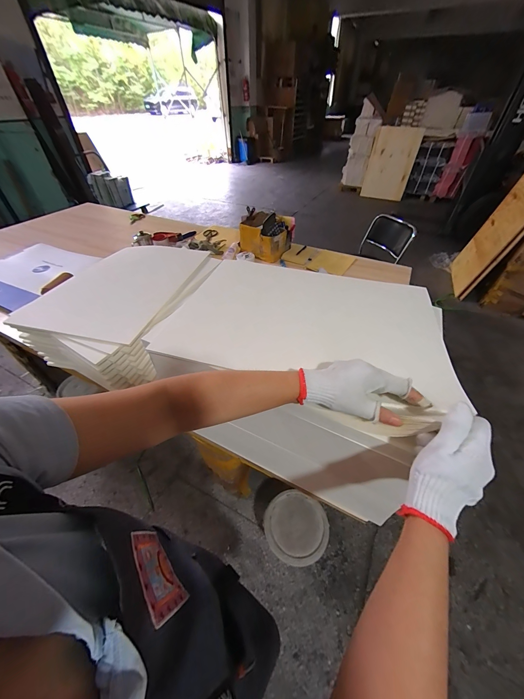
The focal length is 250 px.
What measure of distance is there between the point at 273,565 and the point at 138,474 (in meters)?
0.795

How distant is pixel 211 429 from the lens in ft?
1.934

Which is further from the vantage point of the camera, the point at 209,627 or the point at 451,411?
the point at 451,411

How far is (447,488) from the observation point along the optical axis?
267mm

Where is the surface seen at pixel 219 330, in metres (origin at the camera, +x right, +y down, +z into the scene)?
(-0.124, -0.055, 0.737)

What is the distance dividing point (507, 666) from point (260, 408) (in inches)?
57.85

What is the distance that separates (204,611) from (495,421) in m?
1.982

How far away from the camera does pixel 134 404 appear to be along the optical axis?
302 millimetres

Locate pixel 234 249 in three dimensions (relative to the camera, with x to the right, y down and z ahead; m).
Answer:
(-0.148, -0.528, 1.336)

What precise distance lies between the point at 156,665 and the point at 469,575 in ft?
4.902

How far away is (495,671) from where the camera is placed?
2.925ft

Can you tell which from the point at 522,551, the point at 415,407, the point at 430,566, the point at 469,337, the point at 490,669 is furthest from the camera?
the point at 469,337

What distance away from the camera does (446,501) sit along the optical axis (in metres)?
0.264

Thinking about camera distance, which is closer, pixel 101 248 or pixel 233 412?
pixel 233 412

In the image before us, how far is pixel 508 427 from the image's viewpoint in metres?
1.525

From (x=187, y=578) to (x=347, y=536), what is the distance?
3.668 feet

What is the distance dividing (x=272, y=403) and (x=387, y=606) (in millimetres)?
232

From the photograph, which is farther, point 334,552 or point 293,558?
point 334,552

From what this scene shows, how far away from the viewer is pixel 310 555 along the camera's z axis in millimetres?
940

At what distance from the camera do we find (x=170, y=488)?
131.3 centimetres

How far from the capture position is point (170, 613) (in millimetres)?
244

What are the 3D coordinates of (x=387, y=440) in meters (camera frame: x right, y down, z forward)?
(0.174, 0.127, 0.353)

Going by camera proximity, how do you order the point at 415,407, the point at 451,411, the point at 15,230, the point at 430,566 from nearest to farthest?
the point at 430,566 < the point at 451,411 < the point at 415,407 < the point at 15,230
